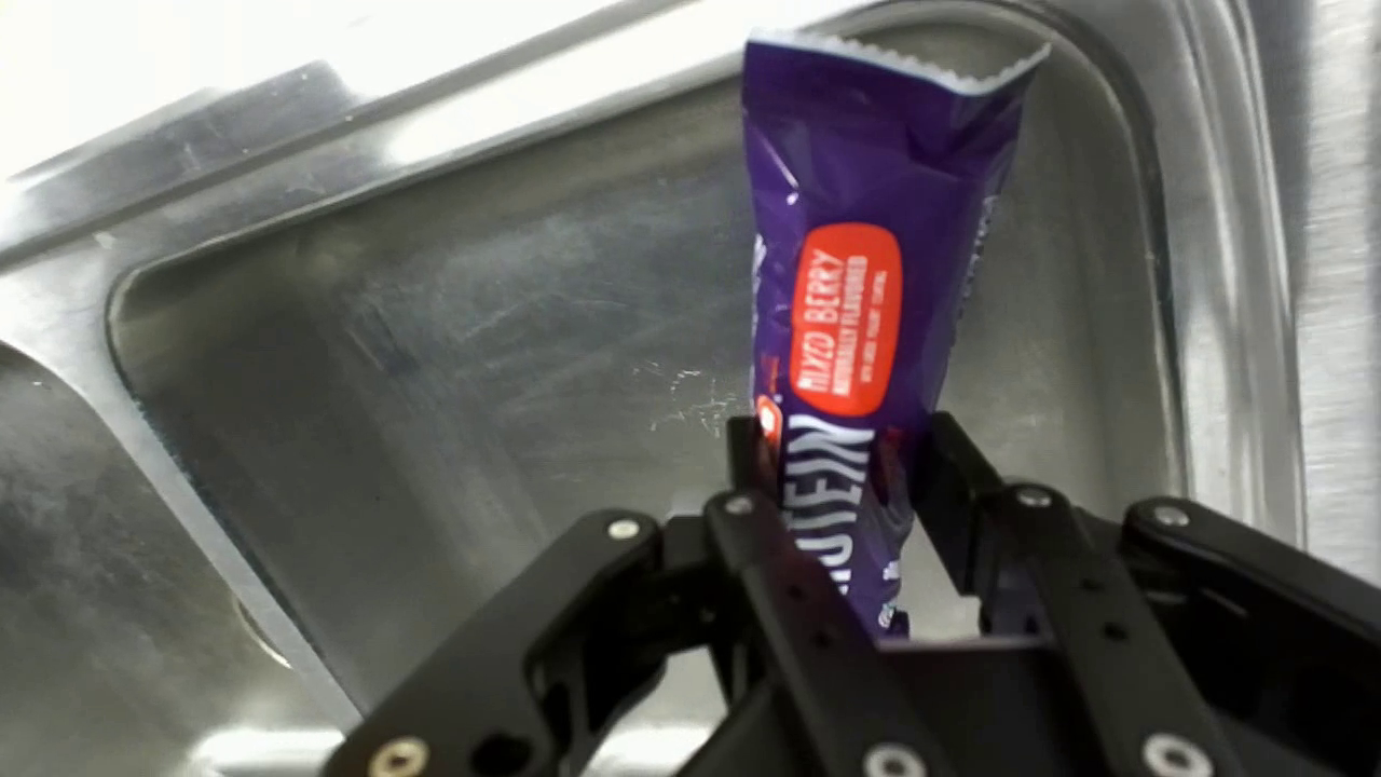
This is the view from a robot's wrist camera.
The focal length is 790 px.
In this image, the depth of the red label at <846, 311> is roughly 5.3 inches.
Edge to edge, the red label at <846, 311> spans 0.7 inches.
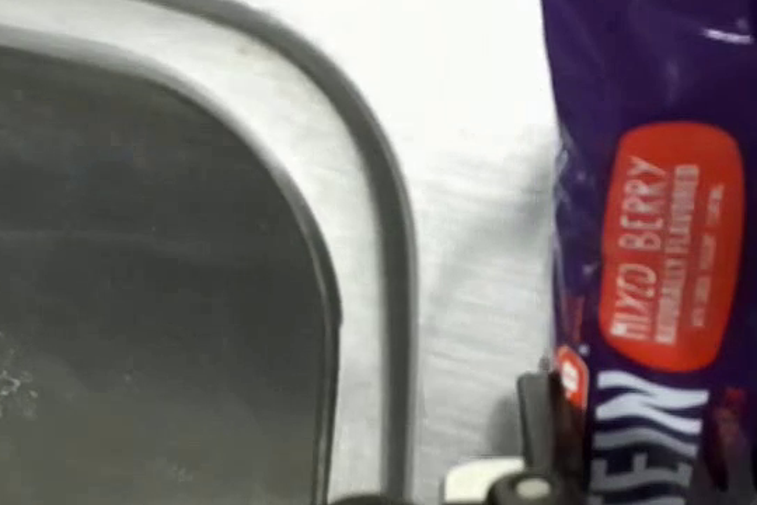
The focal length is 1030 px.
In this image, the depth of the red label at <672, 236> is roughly 5.4 inches.
